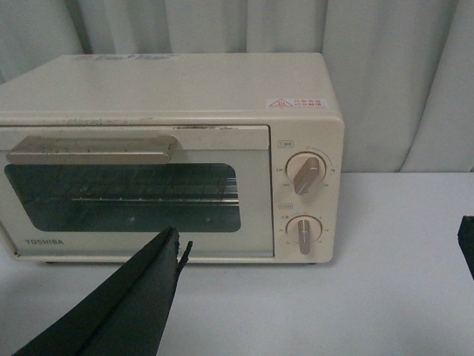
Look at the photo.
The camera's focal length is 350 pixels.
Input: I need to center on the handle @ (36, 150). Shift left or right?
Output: left
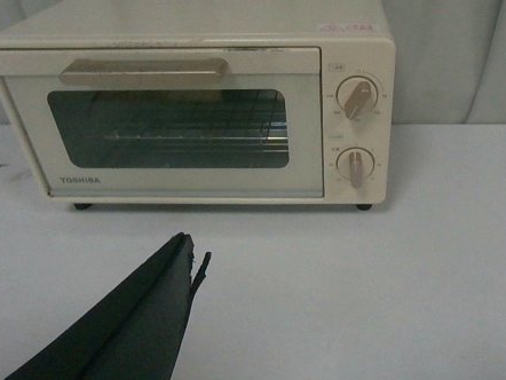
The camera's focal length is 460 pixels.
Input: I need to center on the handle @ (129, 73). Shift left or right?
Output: left
